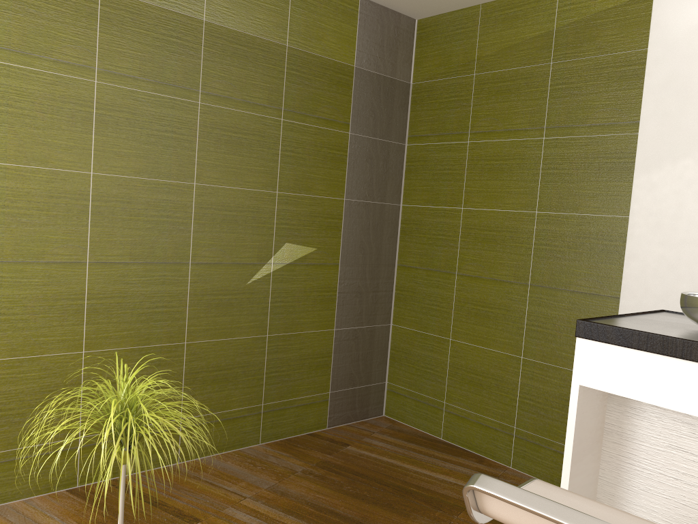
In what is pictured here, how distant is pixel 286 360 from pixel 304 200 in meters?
0.97

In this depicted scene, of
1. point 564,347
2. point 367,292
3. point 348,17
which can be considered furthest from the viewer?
point 367,292

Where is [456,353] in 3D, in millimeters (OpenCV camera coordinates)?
(682, 582, 3838)

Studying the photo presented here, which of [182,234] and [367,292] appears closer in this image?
[182,234]

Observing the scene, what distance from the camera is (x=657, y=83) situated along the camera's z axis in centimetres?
295

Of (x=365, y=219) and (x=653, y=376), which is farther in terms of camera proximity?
(x=365, y=219)

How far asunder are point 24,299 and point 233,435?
1391mm

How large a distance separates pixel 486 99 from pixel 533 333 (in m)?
1.44

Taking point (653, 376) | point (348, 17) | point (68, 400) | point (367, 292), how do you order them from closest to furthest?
point (653, 376) < point (68, 400) < point (348, 17) < point (367, 292)

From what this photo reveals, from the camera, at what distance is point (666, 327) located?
184cm

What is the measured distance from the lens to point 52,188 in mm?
2684

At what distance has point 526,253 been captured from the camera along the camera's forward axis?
347 centimetres

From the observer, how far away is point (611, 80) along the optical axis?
3.11 metres

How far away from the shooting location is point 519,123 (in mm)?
3511

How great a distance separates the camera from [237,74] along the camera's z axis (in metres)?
3.24

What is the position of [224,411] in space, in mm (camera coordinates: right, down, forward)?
(-701, 839, 3407)

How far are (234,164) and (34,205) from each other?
103 cm

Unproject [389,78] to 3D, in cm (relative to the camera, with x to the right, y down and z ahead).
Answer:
(27, -121, 399)

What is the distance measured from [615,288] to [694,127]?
33.3 inches

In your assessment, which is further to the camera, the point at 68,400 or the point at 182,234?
the point at 182,234

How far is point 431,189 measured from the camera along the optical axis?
4.00 m

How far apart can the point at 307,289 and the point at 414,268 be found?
2.68ft

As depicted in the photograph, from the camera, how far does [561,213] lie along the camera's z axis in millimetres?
3315
